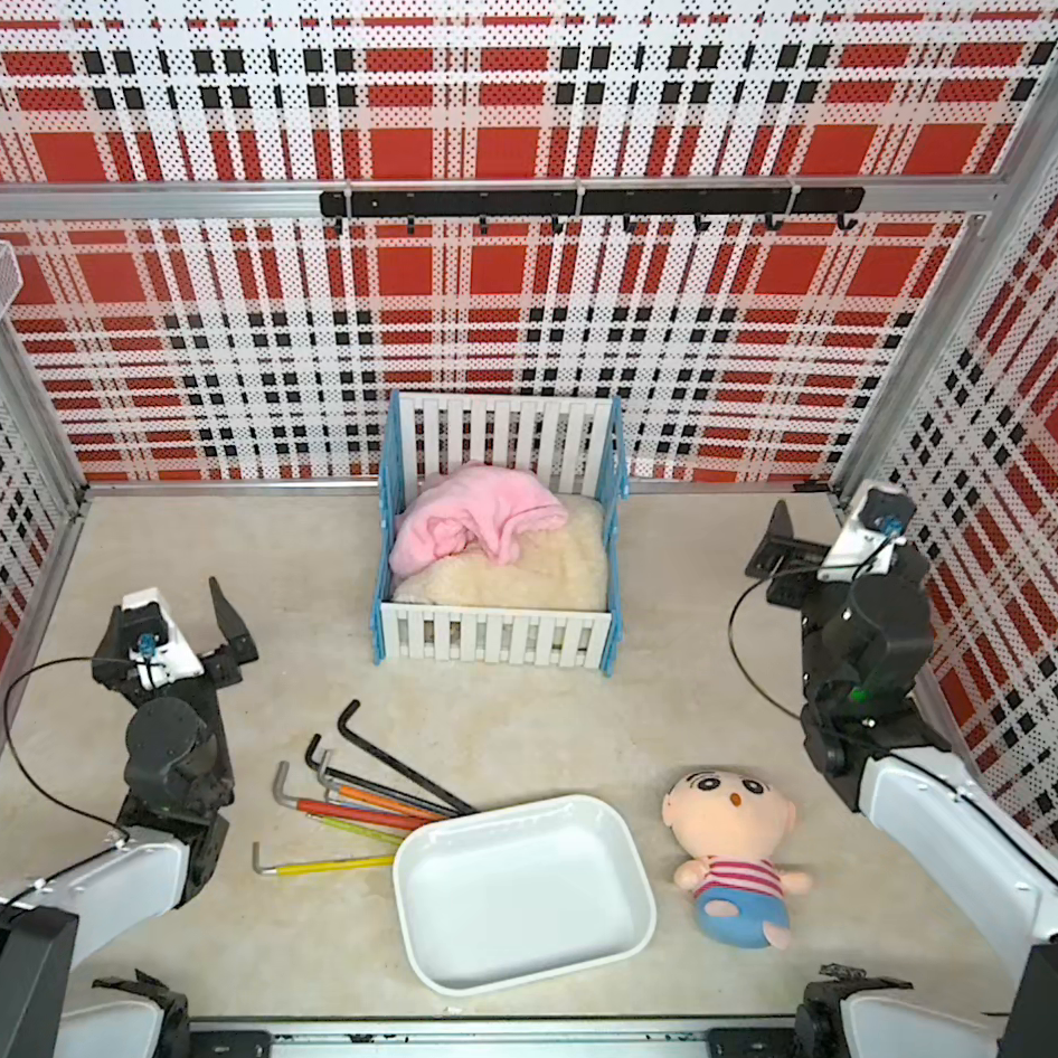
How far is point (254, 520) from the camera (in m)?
1.21
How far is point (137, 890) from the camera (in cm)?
57.7
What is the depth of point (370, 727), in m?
0.98
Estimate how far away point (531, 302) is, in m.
1.05
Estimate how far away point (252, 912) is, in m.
0.85
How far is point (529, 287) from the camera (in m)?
1.04
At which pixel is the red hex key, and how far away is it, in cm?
(282, 770), 94.2 cm
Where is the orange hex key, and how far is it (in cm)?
(320, 773), 93.2 cm
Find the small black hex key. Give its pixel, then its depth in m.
(314, 743), 0.967 m
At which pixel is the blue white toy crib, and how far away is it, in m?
(499, 511), 0.988 m
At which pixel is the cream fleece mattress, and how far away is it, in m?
(572, 561), 1.032 m
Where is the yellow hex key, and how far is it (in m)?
(355, 861), 0.875 m
